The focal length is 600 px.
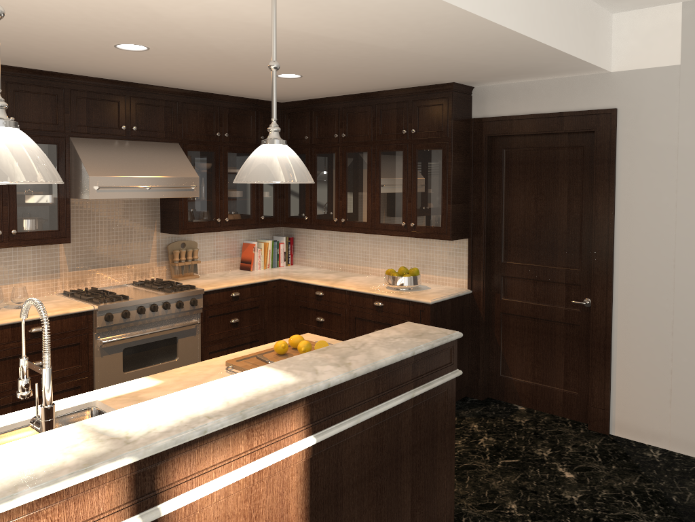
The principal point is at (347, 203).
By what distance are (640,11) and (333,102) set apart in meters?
2.62

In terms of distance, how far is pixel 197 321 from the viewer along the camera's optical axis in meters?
4.93

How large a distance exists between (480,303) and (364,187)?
141 centimetres

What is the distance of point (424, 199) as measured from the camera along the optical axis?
495cm

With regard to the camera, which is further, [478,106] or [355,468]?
[478,106]

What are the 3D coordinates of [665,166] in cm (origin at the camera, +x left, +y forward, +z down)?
(-214, 403, -26)

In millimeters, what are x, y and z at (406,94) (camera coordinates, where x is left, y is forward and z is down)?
(-499, 5038, -919)

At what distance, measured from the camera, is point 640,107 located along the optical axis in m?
4.13

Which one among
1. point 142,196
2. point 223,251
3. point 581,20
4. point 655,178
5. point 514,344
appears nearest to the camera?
point 581,20

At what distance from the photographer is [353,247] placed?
5859 mm

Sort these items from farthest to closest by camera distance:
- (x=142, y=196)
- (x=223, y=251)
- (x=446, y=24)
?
(x=223, y=251)
(x=142, y=196)
(x=446, y=24)

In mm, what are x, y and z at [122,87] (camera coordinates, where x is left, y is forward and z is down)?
(1784, 4752, -926)

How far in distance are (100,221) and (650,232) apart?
13.8 ft

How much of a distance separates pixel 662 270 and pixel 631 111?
3.65ft

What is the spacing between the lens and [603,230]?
430cm

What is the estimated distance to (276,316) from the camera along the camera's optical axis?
5.65 m

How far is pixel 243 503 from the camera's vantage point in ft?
6.33

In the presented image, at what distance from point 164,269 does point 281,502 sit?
368 cm

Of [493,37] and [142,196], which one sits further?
[142,196]

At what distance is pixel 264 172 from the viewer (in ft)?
7.23

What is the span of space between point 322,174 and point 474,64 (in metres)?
2.14

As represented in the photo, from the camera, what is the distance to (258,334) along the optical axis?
5494mm

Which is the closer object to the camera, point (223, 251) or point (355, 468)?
point (355, 468)
